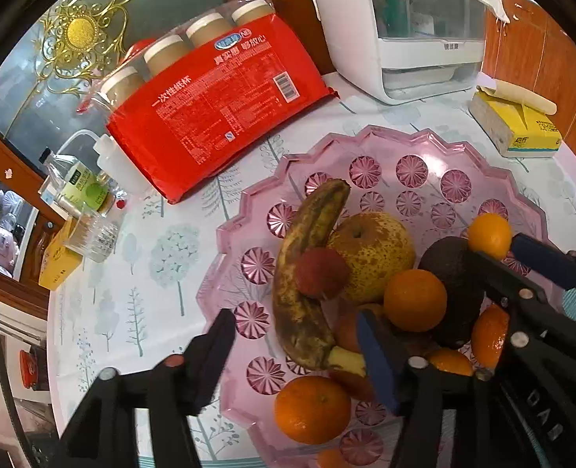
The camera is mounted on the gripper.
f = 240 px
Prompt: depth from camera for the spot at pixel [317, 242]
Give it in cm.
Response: approx. 17.2 centimetres

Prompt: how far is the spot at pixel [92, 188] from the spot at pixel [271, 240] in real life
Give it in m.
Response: approx. 0.403 metres

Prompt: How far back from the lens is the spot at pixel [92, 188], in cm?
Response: approx. 34.6 centimetres

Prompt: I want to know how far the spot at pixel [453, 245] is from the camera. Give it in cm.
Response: approx. 13.9 centimetres

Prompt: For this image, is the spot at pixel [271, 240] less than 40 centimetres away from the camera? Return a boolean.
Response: true

